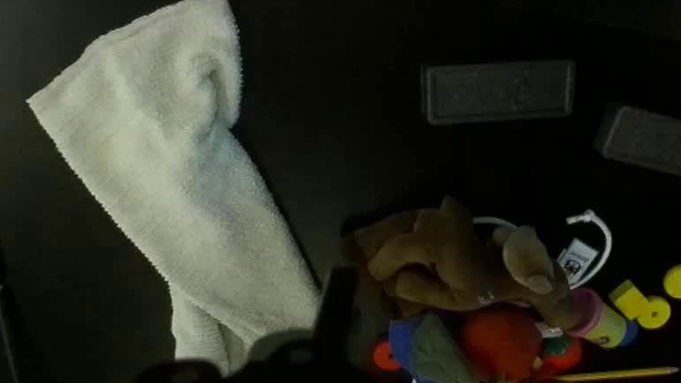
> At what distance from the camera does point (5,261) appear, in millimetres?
Point (5,261) sits about 618 mm away.
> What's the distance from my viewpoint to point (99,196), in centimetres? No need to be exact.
Approximately 57 cm.
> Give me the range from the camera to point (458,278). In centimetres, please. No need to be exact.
54 cm.
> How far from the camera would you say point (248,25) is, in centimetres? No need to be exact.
Looks like 53 cm.
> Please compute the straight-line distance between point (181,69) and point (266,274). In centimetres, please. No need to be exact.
Looks like 20 cm.
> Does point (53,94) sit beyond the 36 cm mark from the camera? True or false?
True
